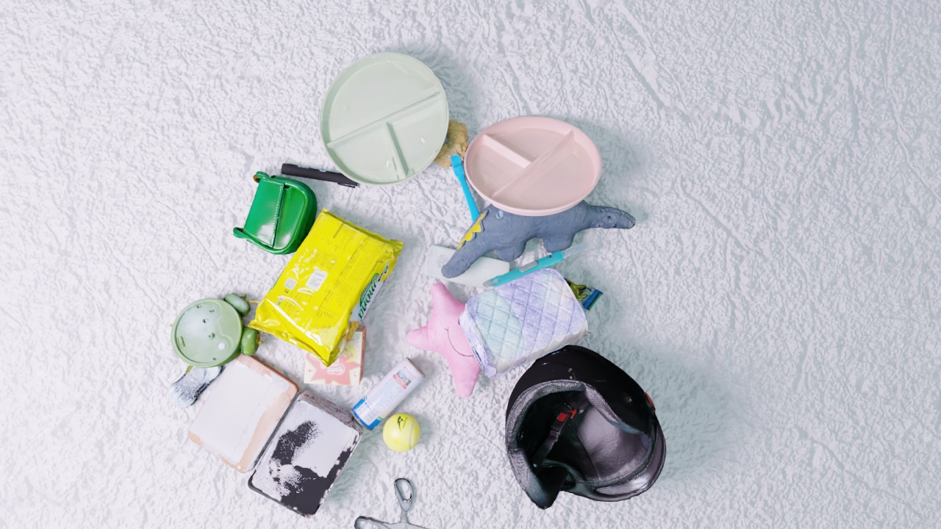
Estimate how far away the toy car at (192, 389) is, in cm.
116.0
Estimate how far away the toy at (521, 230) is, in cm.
116.4
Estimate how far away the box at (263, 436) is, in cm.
114.8
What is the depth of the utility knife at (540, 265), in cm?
116.8
